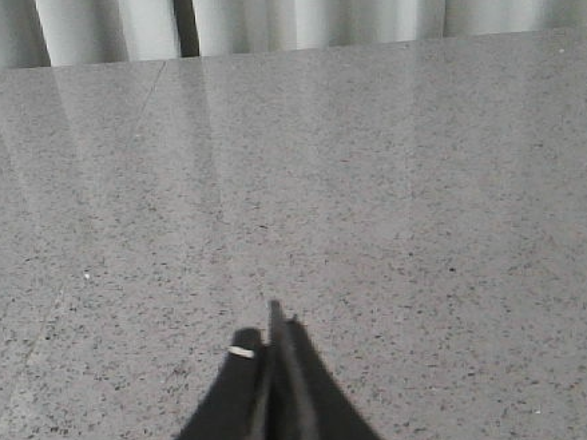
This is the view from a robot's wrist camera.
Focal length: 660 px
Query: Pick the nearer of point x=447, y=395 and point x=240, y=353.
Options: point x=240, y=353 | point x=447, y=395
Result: point x=240, y=353
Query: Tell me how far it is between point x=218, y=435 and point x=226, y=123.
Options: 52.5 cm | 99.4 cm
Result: 52.5 cm
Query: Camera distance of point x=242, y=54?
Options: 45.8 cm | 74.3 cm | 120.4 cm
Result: 74.3 cm
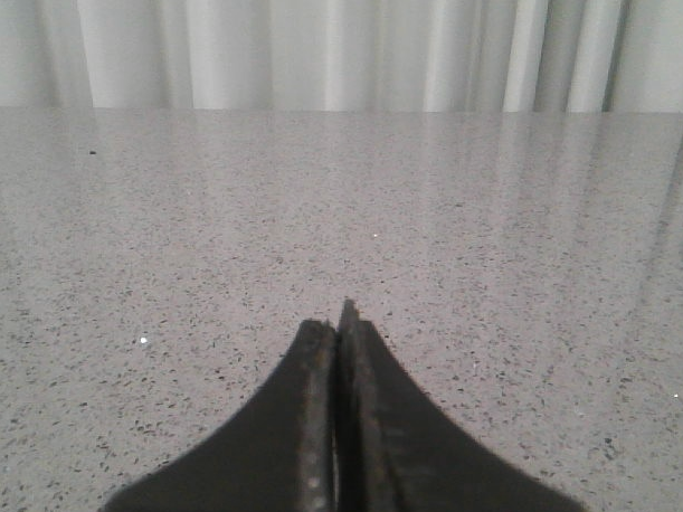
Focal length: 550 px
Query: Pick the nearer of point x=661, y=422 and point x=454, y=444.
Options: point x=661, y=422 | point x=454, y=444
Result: point x=454, y=444
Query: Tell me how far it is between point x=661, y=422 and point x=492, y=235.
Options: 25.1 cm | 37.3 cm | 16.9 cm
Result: 16.9 cm
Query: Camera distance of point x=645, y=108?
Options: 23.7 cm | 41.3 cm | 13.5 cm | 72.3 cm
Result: 72.3 cm
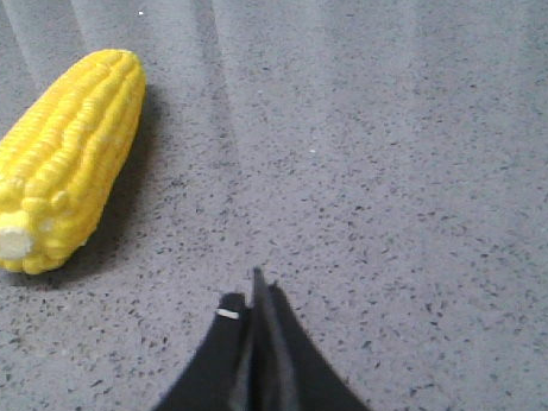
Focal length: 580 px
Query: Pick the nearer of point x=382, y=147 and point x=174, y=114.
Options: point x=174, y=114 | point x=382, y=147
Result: point x=382, y=147
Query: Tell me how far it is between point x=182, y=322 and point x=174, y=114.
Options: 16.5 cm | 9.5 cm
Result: 16.5 cm
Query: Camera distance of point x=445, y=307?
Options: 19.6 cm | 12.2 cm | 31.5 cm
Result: 19.6 cm
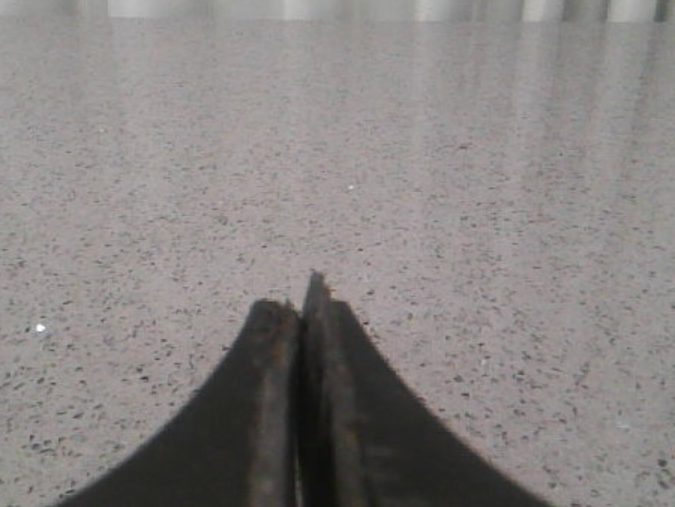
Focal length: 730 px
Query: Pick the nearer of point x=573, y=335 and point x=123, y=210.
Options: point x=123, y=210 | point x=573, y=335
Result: point x=573, y=335
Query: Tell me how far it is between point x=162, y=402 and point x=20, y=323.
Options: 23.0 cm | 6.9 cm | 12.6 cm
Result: 6.9 cm
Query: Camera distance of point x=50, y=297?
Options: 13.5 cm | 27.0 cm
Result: 27.0 cm
